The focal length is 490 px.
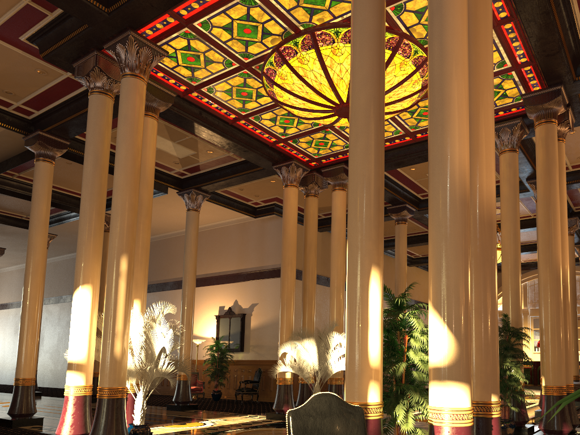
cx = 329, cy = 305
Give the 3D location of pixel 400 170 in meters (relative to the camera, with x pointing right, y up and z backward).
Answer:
(1.80, 3.47, -12.67)

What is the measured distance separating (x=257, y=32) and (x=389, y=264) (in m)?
15.4

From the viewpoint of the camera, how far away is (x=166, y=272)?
63.4 ft

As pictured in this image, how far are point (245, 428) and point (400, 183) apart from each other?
789cm

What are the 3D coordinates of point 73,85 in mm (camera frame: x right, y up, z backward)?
(-4660, 3965, -8876)

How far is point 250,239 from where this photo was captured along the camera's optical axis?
17.0 m

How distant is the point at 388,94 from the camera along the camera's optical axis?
323 inches

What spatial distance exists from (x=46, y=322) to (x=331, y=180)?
19.0m

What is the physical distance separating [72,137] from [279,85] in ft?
18.0

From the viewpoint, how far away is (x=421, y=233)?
18.9 m

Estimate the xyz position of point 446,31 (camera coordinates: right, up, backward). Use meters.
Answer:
(0.99, 2.39, -4.29)

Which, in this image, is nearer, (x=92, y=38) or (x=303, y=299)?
(x=92, y=38)

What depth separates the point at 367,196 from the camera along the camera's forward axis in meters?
4.59

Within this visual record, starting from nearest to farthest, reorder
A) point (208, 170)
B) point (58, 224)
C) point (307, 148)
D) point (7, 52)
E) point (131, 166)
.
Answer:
point (131, 166) → point (7, 52) → point (307, 148) → point (208, 170) → point (58, 224)

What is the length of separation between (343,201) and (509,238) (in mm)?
4081

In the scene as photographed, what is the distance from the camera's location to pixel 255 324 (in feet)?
54.0

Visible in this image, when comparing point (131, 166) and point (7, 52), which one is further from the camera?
point (7, 52)

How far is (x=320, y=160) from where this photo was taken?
475 inches

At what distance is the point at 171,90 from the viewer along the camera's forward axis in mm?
8448

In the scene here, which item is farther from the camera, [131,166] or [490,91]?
[131,166]

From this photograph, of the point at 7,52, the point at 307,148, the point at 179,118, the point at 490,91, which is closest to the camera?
the point at 490,91

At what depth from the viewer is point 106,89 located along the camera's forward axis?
7.60 meters

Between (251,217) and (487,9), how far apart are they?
1273 centimetres
